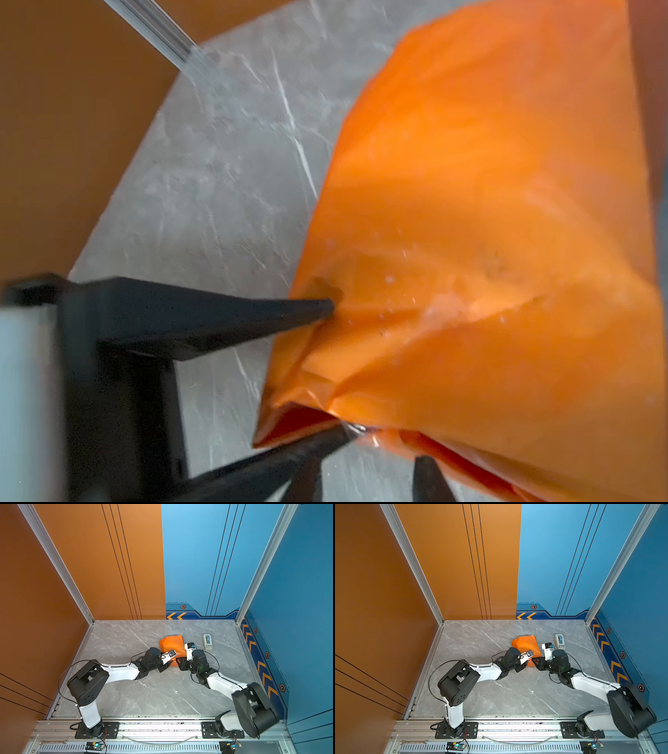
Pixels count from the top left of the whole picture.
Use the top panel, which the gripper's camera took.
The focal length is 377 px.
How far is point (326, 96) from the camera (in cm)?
37.6
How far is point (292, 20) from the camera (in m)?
0.494
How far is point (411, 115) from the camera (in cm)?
17.1
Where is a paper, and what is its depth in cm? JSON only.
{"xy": [480, 226], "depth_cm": 13.2}
